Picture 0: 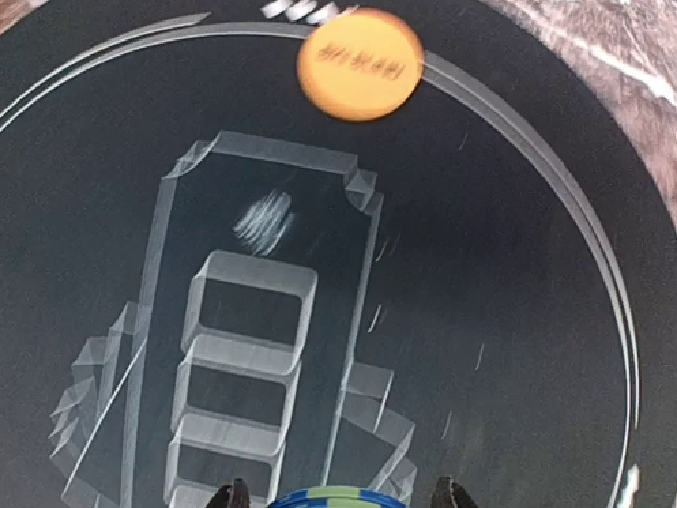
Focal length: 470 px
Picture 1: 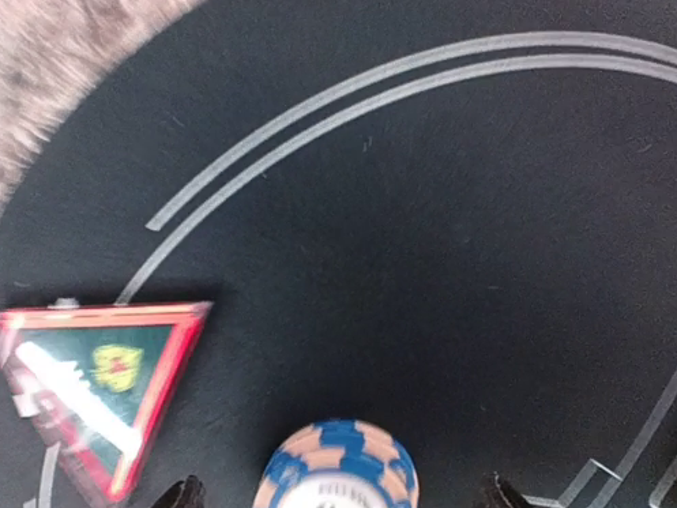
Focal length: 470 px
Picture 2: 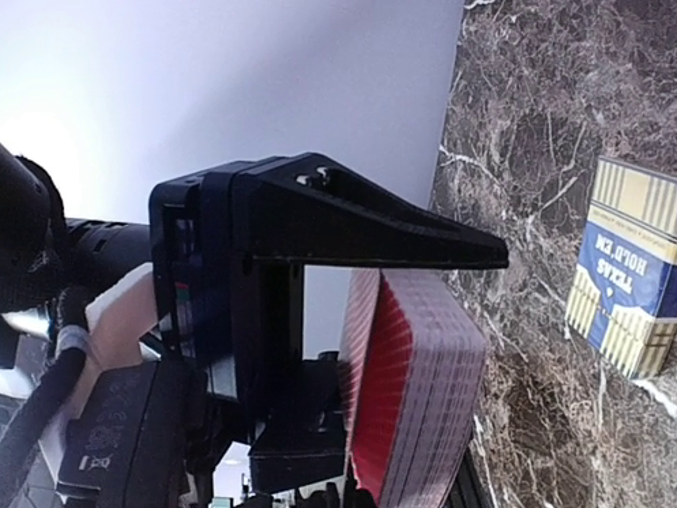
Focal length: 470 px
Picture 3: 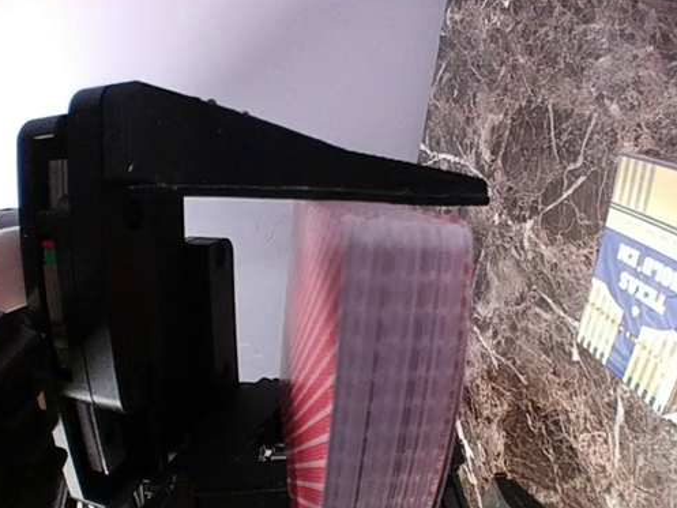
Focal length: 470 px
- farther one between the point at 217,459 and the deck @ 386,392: The point at 217,459.
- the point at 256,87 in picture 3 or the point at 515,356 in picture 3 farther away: The point at 256,87 in picture 3.
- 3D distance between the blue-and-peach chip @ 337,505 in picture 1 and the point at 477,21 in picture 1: 13.0 cm.
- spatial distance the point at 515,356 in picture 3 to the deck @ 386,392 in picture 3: 26.0 cm.
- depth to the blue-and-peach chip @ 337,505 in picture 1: 10.2 cm.
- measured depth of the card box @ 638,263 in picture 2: 17.6 cm.
